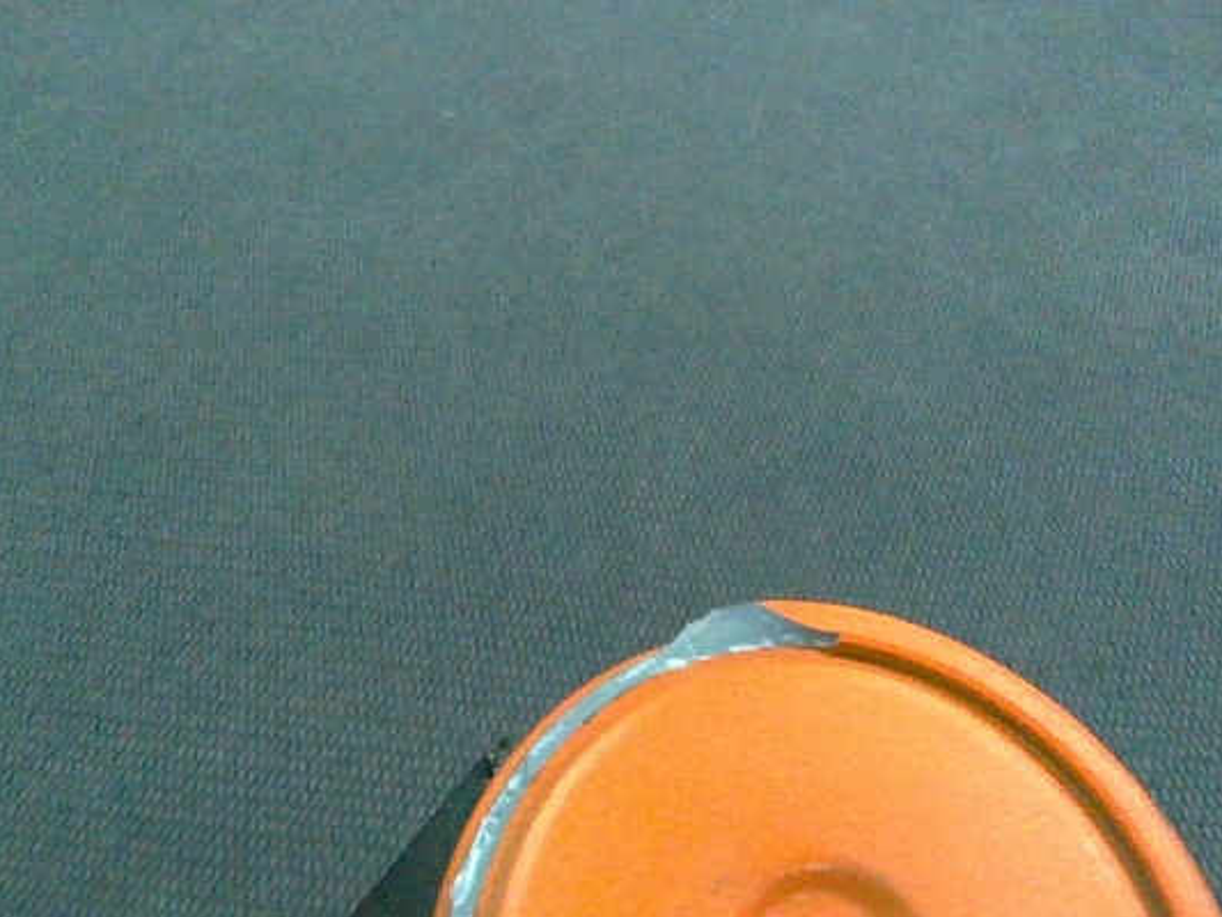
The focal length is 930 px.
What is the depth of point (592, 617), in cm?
15.1
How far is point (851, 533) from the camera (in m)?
0.16
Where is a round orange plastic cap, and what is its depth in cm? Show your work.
Position in the image: (847, 881)
Edges: (455, 850), (1186, 850)
Apparent size = 1186 − 455 = 731 px
Real size ≈ 5.0 cm
Depth = focal length × real size / apparent size = 930 × 5.0 / 731 = 6.4 cm
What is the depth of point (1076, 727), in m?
0.07
